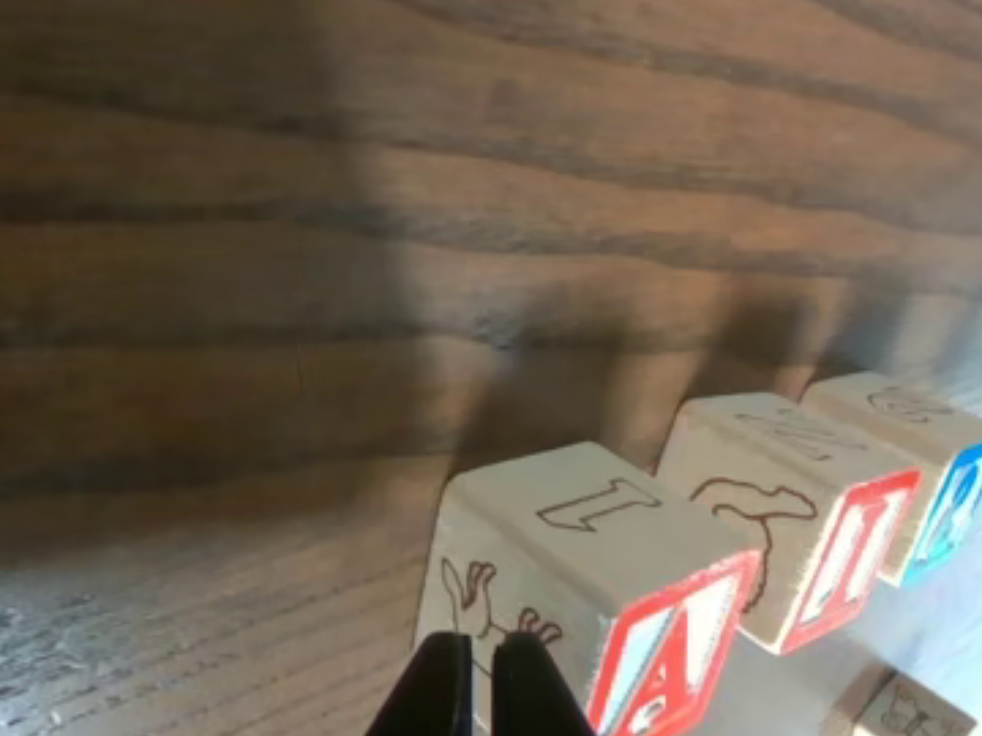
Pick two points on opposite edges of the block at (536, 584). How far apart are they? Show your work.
True span: about 4.2 cm
Edge pixels: (433, 546), (727, 655)
Apparent span = sqrt((727 - 433)^2 + (655 - 546)^2) = 314 px
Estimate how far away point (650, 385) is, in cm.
13.7
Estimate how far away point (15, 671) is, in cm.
8.4
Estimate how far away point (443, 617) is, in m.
0.117
